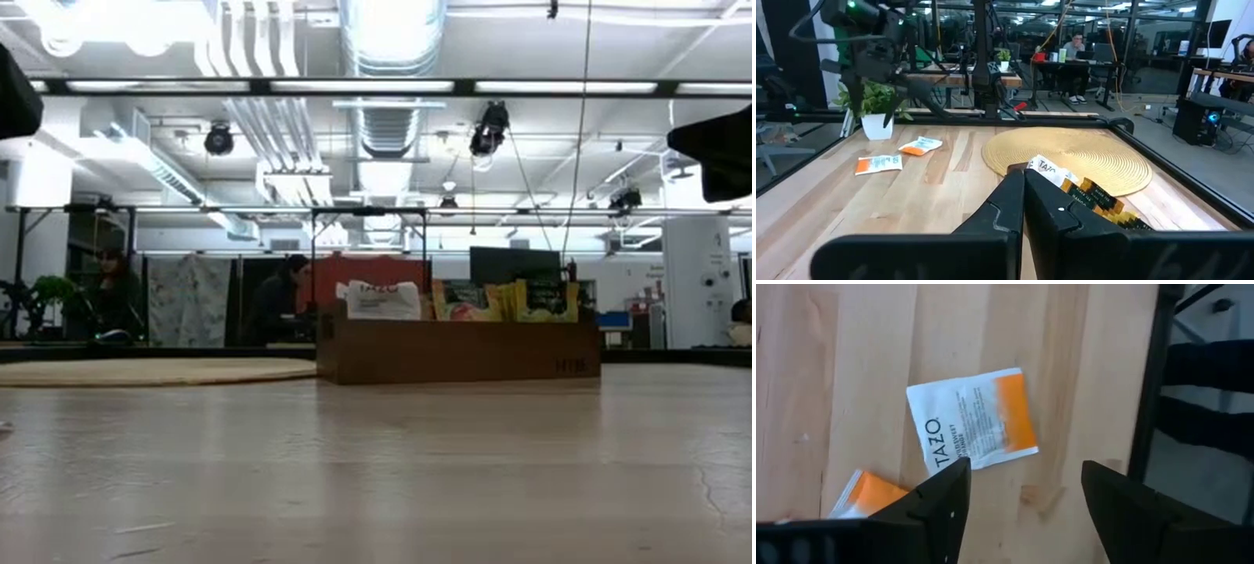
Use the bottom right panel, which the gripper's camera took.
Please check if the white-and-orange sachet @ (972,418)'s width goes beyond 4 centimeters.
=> yes
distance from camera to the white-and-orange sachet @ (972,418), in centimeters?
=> Approximately 19 centimeters.
